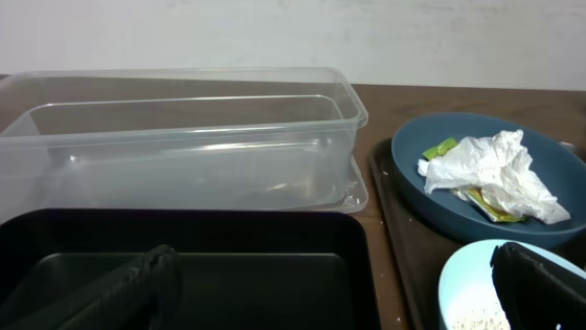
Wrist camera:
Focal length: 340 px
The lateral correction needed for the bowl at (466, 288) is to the right.
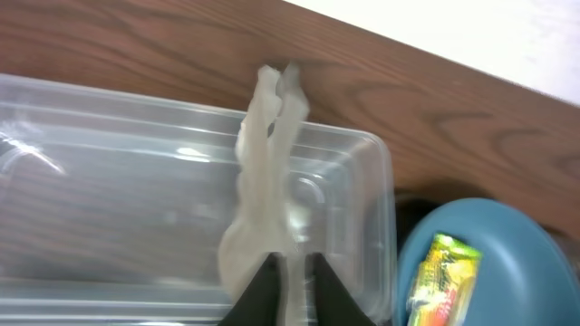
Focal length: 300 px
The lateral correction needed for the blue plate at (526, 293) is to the right.
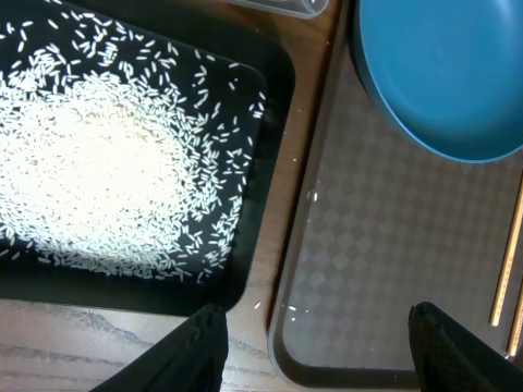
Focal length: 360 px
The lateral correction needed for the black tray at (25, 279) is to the left.
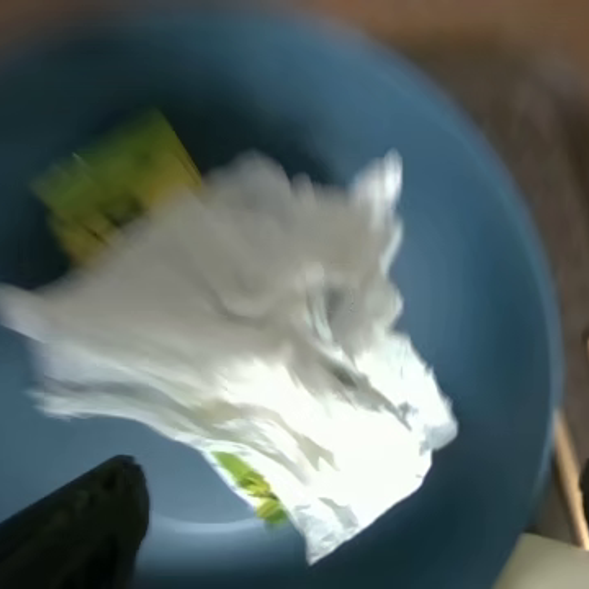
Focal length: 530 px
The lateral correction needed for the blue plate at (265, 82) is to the left.
